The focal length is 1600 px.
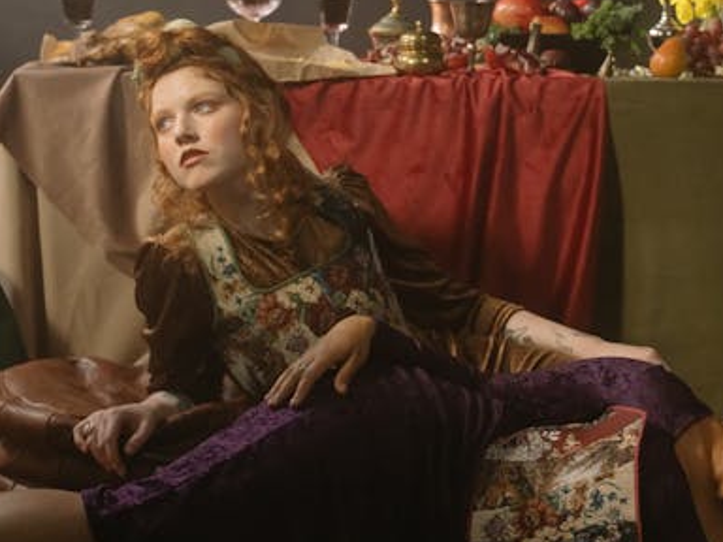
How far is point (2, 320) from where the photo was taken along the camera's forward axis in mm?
3371

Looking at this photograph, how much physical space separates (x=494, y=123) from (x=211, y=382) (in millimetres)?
824

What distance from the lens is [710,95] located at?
3.19m

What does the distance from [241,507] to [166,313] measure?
0.52 meters

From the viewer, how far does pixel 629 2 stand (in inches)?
174

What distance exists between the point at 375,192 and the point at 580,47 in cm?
64

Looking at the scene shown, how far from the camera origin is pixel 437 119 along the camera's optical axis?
10.2 feet

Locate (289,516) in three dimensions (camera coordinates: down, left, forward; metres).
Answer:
(0.34, 0.10, 2.23)

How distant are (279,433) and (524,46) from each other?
1.39m

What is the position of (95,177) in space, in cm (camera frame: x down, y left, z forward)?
(-18, 52, 313)

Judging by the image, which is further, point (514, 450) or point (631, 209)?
point (631, 209)

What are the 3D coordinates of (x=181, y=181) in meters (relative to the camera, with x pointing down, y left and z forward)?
(-0.15, 0.30, 2.69)

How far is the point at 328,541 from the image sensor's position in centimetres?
226

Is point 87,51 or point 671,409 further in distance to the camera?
point 87,51

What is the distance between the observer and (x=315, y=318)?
266cm

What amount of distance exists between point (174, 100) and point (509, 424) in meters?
0.80

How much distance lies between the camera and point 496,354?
279 centimetres

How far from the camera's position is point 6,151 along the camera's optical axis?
321cm

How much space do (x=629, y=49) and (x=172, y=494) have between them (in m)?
1.73

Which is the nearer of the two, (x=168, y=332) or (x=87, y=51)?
(x=168, y=332)

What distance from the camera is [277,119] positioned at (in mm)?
2758
